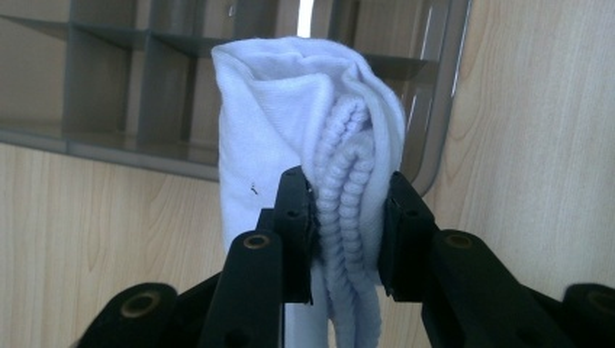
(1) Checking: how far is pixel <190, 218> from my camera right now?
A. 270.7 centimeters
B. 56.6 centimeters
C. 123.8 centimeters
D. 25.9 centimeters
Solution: D. 25.9 centimeters
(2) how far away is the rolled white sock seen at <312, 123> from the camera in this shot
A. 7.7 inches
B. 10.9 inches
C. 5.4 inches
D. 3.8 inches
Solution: D. 3.8 inches
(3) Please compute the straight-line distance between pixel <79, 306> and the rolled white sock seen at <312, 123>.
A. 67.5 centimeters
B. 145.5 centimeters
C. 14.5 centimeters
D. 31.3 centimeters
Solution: D. 31.3 centimeters
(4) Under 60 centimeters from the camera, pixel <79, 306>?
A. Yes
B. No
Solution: A. Yes
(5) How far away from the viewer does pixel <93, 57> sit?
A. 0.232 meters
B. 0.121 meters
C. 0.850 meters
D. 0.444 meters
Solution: A. 0.232 meters
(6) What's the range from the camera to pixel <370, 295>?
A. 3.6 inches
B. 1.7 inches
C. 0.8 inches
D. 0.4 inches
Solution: A. 3.6 inches
